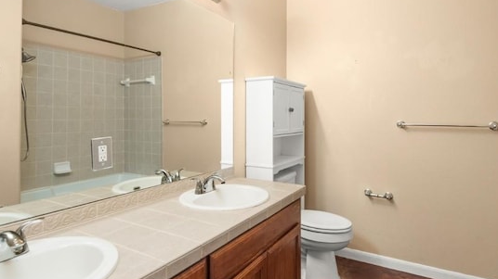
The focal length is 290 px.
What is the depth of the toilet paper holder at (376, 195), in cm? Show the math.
Edges: (363, 192), (393, 197)
True size ≈ 24.2 cm
Size in pixels = √((393 - 363)² + (197 - 192)²) = 30 px
Depth = focal length × true size / size in pixels = 290 × 24.2 / 30 = 233.9 cm
